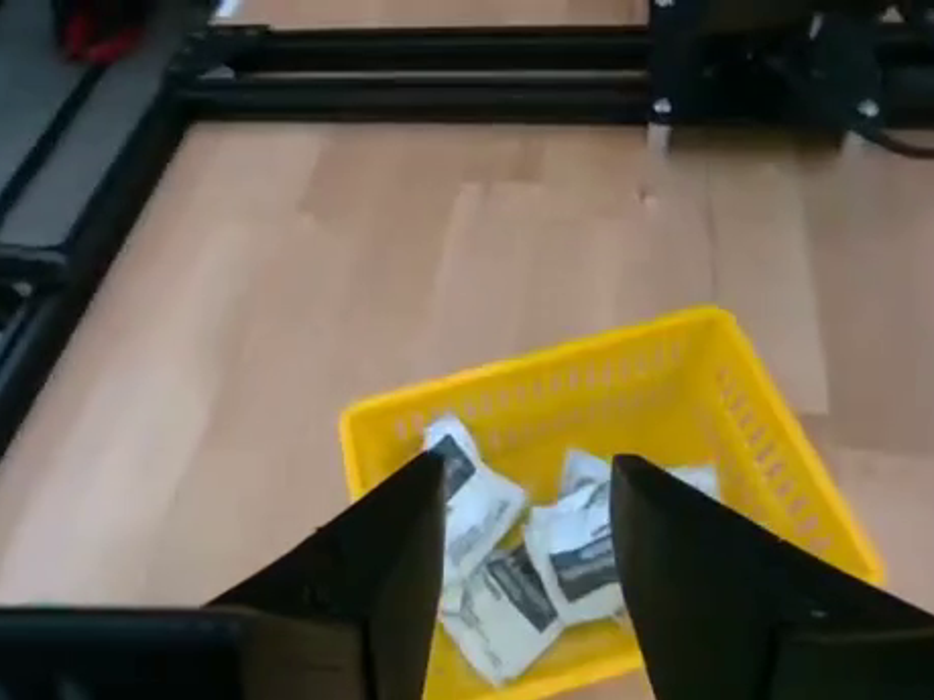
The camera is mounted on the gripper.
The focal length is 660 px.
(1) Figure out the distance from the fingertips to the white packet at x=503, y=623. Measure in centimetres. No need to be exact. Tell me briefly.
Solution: 16 cm in a straight line.
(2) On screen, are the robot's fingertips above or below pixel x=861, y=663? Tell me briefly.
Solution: The robot's fingertips appear above pixel x=861, y=663 in the image.
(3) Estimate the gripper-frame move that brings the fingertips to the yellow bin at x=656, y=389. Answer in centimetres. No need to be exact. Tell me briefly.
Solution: Shift 7 cm right, 4 cm down and 16 cm forward.
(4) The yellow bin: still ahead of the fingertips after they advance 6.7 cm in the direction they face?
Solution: yes
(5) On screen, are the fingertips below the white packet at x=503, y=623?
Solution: No.
